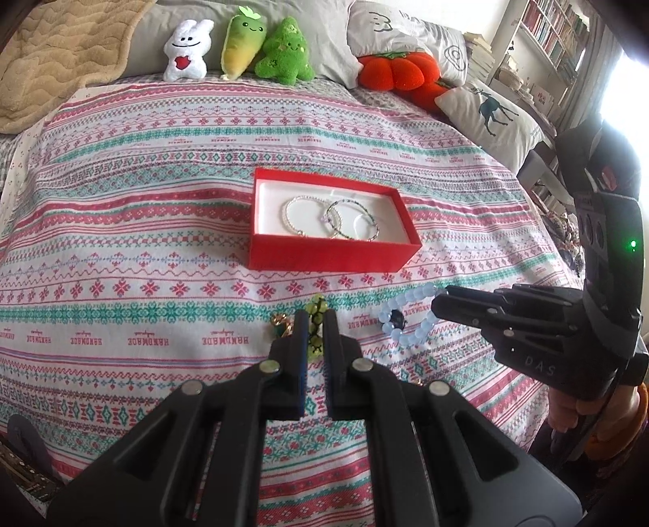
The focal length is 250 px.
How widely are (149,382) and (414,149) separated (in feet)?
1.920

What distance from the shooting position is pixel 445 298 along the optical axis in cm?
16.1

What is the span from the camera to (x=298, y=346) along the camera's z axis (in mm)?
89

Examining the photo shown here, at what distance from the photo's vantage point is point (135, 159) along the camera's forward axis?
0.254m

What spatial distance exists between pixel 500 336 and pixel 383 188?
9.19 inches

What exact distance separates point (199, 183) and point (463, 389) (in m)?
0.383

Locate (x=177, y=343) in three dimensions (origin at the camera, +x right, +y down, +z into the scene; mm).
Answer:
(-113, 72, 176)

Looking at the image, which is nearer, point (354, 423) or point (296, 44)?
point (354, 423)

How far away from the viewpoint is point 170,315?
7.04 inches

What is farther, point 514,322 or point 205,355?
point 205,355

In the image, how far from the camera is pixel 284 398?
0.065 m

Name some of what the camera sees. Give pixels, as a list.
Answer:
- blue bead bracelet (410, 314)

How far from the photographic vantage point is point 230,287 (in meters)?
0.219

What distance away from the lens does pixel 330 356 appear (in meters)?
0.081

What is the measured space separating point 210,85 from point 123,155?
0.233 m

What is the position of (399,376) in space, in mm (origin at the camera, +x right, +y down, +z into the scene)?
(86, 121, 220)

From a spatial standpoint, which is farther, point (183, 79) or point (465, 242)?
point (183, 79)

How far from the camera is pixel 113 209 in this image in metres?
0.224
